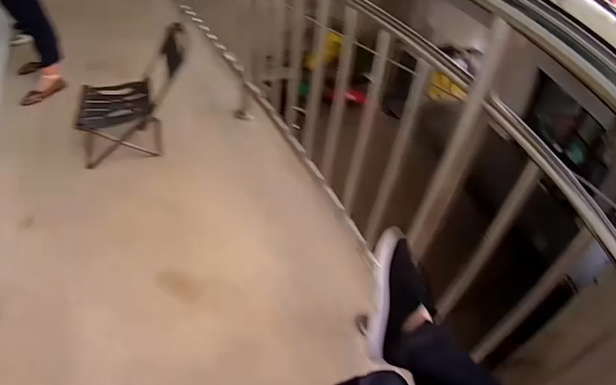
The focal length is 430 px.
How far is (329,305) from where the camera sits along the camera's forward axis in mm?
1228

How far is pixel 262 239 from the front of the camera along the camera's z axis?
4.399ft

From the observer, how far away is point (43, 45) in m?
1.81

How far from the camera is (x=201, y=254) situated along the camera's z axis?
125.0cm

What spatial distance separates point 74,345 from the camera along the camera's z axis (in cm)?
91.7

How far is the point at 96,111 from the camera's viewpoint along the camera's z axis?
1.55 m

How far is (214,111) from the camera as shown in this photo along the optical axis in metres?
1.81

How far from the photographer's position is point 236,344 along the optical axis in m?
1.07

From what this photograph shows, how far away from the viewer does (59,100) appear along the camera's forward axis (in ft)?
6.13
